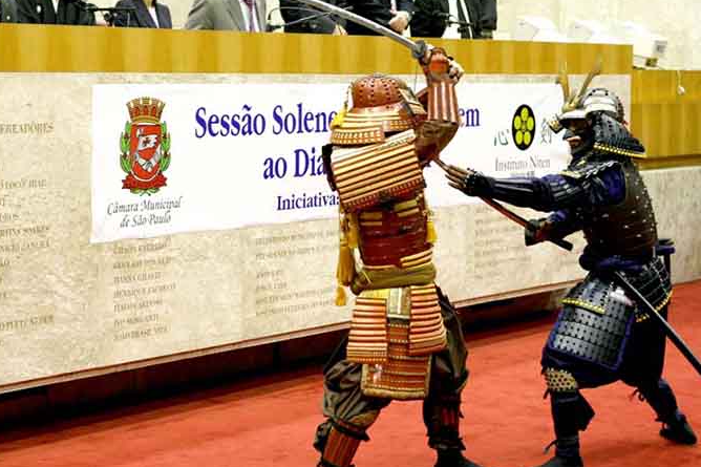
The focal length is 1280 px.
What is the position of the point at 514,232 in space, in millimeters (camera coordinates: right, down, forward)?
(1175, -7, 9135)

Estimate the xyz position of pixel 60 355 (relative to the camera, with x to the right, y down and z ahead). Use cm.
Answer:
(-148, 62, 652)

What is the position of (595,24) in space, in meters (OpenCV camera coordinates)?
(2.46, -2.10, 12.83)

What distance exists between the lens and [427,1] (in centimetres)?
1031

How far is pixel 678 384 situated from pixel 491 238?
6.00ft

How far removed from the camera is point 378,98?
5.25 metres

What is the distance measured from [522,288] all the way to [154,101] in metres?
3.52

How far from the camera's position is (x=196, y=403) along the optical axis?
24.0 feet

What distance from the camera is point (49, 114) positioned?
6.39 metres

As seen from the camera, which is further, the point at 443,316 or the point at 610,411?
the point at 610,411

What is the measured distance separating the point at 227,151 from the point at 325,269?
105 cm

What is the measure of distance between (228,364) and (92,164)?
1.90 m

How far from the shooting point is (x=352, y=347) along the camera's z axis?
5.21m

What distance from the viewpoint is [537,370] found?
812 centimetres

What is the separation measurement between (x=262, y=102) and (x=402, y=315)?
254cm

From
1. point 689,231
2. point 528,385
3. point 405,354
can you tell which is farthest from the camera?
point 689,231

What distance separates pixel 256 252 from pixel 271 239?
13 centimetres

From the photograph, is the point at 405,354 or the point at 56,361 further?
the point at 56,361

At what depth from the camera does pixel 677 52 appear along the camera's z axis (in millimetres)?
14029

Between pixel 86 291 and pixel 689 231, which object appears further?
pixel 689 231

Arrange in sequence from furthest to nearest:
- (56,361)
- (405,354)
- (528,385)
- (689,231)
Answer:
(689,231)
(528,385)
(56,361)
(405,354)

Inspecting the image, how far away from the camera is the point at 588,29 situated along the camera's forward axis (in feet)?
40.9

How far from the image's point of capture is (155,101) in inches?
271
